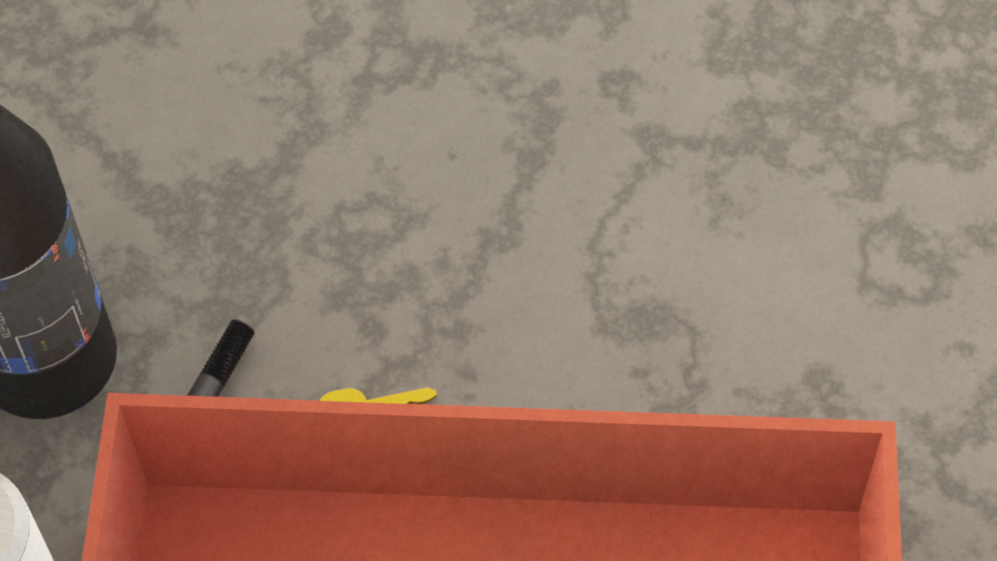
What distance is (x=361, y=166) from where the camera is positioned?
0.99m

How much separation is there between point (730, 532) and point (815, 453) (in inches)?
2.40

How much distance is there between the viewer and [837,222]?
3.180ft

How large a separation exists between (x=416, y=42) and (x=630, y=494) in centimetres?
25.2

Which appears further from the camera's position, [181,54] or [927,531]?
[181,54]

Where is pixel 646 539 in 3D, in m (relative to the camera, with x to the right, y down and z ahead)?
(0.059, 0.104, 0.892)

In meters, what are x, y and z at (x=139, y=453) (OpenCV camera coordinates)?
(-0.143, 0.069, 0.882)

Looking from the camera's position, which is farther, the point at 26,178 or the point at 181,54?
the point at 181,54

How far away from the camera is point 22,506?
0.76m

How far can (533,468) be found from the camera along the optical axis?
0.88m

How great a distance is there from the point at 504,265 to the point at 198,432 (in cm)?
16.8

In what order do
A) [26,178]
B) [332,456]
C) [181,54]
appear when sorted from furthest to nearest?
[181,54], [332,456], [26,178]

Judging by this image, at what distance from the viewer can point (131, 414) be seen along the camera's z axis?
85.2cm

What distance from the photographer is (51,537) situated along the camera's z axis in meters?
0.90

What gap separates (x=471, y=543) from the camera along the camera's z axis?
2.927 feet

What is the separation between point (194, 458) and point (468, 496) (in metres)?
0.11

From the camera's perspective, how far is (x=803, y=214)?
38.25 inches

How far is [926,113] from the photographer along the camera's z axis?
3.273 feet

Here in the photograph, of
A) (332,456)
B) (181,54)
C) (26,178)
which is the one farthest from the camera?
(181,54)

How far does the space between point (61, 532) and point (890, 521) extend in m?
0.33

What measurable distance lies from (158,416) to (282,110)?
0.20 m

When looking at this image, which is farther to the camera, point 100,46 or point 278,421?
point 100,46

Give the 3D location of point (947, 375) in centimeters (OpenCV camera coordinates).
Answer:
(18.9, 4.0, 93.1)
